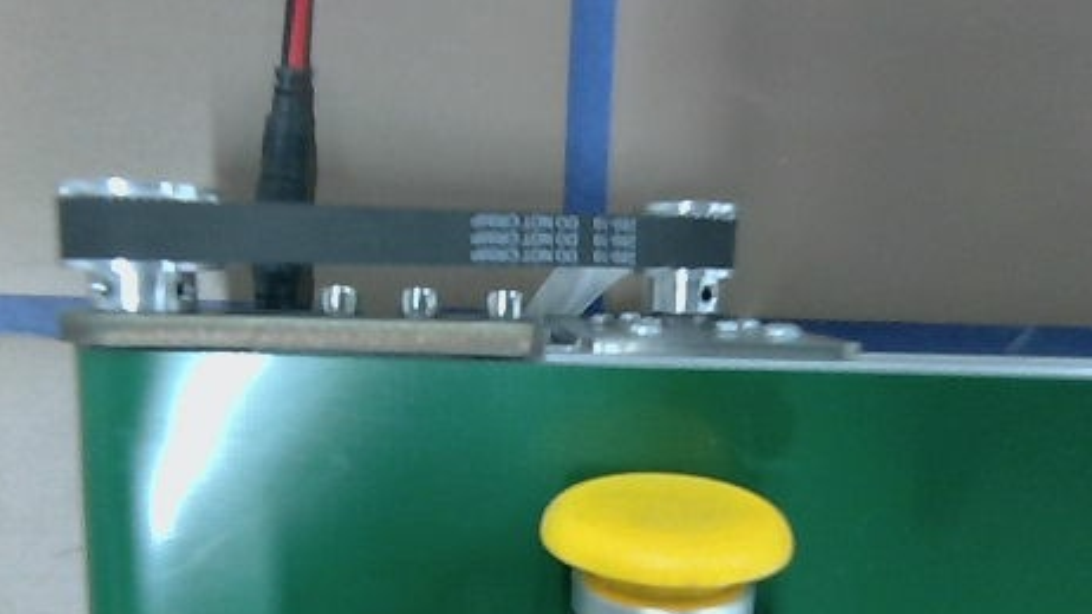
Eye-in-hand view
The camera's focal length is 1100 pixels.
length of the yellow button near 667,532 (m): 0.041
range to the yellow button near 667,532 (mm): 176
